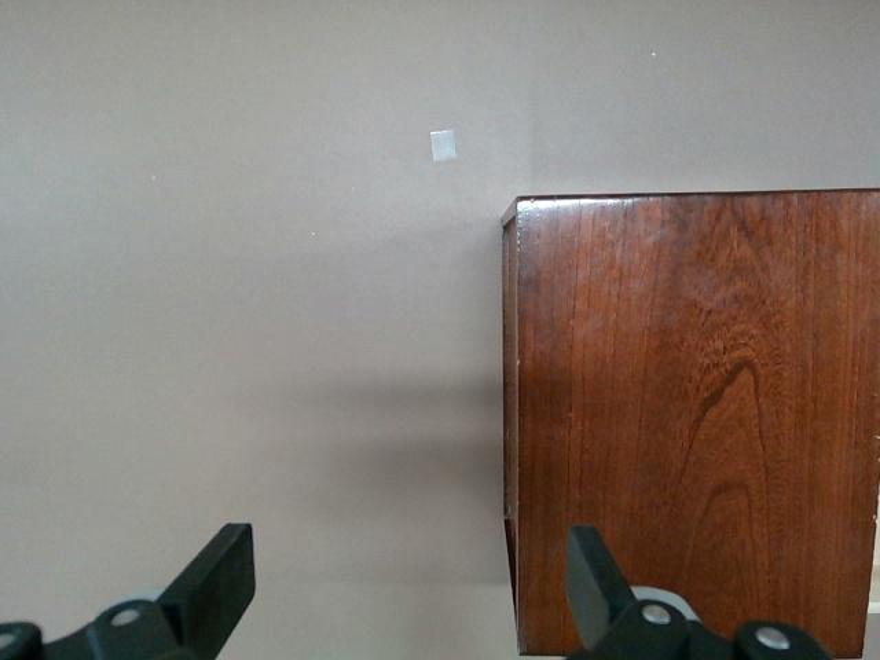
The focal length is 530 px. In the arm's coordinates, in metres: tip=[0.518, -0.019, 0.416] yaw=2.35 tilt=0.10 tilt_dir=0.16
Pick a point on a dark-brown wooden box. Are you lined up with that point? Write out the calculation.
Dark-brown wooden box: at (686, 414)
Spot straight below the gripper: (458, 325)
Offset right in the picture ≈ 0.166 m
Offset up in the picture ≈ -0.032 m
Picture right, in the arm's axes = (cos(yaw), sin(yaw)) = (cos(2.35), sin(2.35)) = (-0.703, 0.711)
Picture up, in the arm's axes = (-sin(yaw), cos(yaw)) = (-0.711, -0.703)
Move = offset right × picture right + offset up × picture up = 0.166 × (-0.703, 0.711) + (-0.032) × (-0.711, -0.703) = (-0.094, 0.141) m
Target = tip + move = (0.518, -0.019) + (-0.094, 0.141) = (0.424, 0.122) m
Length of the move = √((-0.094)² + 0.141²) = 0.169 m
Lined up (within 0.02 m)? 0.169 ≥ 0.02, so no
